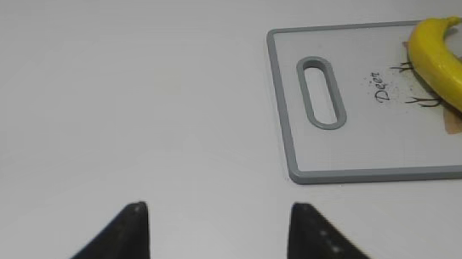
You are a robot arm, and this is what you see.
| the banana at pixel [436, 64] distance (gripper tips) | 396 millimeters |
